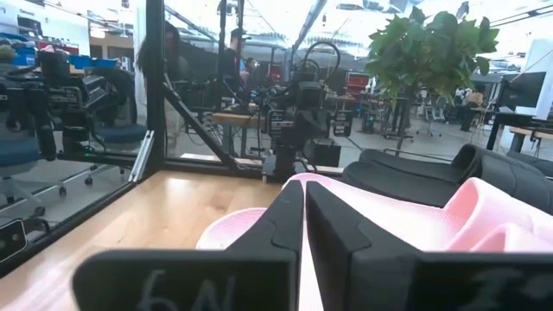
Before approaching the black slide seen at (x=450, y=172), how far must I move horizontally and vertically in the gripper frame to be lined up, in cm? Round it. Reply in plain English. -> The sideways and vertical offset from the gripper's axis to the black slide seen at (x=450, y=172) is 20 cm right and 8 cm down.
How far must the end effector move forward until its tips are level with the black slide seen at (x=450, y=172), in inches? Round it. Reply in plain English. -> In the pointing direction, the distance still to close between the jaws and the black slide seen at (x=450, y=172) is 8 in.
